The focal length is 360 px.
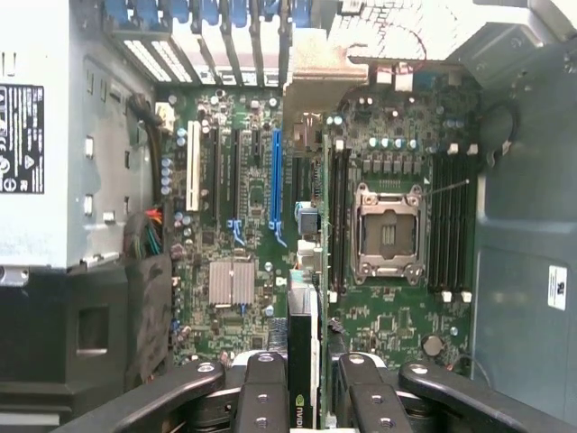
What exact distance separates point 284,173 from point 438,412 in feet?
0.933

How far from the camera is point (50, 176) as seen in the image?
209mm

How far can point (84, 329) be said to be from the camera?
22.3cm

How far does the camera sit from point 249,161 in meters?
0.357

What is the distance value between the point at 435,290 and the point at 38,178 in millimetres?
347

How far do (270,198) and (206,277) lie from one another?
0.337 feet

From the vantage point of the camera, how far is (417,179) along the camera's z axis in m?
0.362

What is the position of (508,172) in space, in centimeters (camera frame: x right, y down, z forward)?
(20.1, -4.4, 32.1)

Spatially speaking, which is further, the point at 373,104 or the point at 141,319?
the point at 373,104

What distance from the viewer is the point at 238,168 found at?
354 millimetres

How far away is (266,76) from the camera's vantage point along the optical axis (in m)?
0.326

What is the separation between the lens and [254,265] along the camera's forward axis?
1.179 feet

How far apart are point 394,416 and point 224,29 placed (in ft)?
0.825

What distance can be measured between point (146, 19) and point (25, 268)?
0.583 feet

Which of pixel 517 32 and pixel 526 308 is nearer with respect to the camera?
pixel 517 32

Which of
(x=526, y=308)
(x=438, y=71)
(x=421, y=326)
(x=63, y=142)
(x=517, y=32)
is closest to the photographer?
(x=63, y=142)

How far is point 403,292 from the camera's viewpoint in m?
0.366

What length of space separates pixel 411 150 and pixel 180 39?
0.237 meters

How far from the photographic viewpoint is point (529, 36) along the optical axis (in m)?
0.234

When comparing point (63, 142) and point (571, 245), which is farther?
point (571, 245)

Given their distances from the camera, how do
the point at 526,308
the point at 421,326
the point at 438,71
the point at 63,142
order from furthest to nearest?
1. the point at 421,326
2. the point at 438,71
3. the point at 526,308
4. the point at 63,142

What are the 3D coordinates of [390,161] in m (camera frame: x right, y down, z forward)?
(0.104, -0.059, 0.359)

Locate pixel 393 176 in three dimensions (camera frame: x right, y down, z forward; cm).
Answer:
(10.8, -4.5, 36.1)
